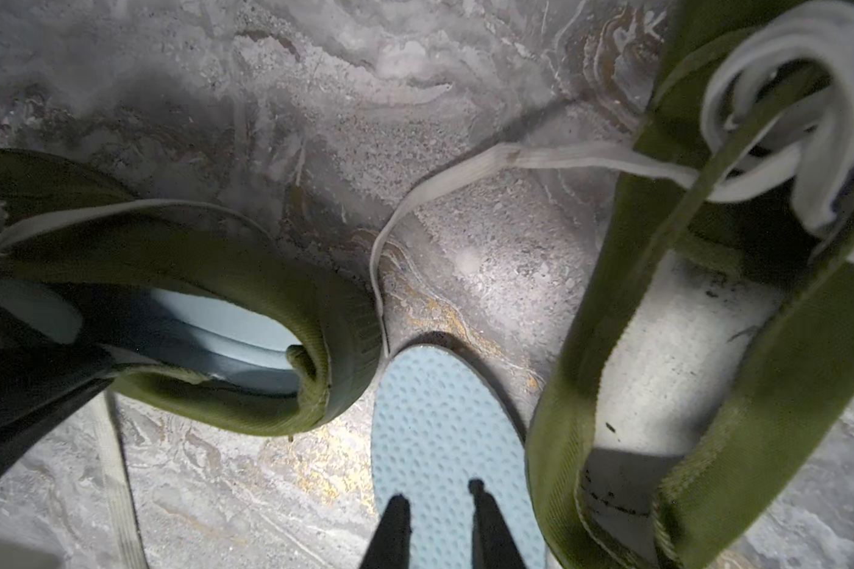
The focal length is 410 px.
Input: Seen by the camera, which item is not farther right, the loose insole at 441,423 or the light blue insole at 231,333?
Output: the light blue insole
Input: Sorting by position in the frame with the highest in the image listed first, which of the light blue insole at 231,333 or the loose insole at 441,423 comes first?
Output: the light blue insole
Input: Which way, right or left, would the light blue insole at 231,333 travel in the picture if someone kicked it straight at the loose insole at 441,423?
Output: right
